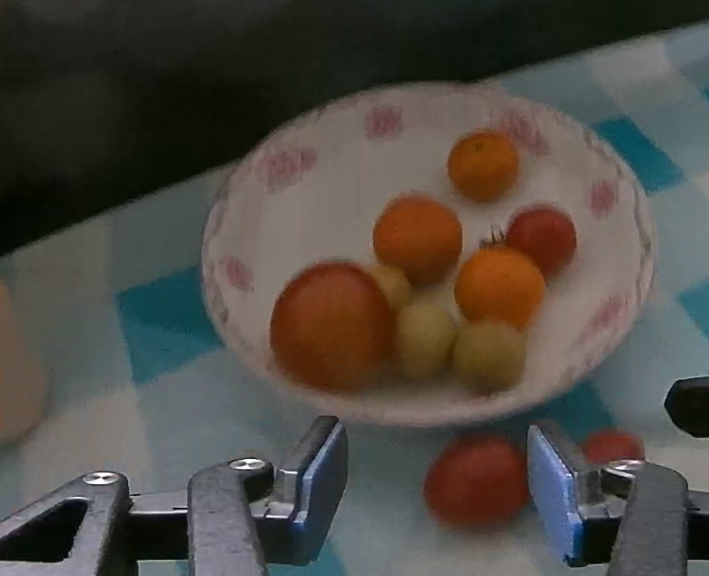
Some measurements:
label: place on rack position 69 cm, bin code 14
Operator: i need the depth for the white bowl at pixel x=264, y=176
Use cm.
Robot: It's about 30.1 cm away.
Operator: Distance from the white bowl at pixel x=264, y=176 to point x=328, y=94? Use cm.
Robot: I'd say 6.0 cm.
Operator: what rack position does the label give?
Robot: the label gives a rack position of 69 cm.
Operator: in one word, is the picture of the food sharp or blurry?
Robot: blurry
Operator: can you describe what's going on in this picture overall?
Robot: a white plate with pink flower-like patterns sits on a blue and white checkered tablecloth, holding a mix of orange, red and yellowish-green round produce. a couple of red items lie on the cloth beside it, near the open jaws of a gripper. the background behind the table is very dark.
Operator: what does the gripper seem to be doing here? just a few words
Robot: picking up or sorting produce
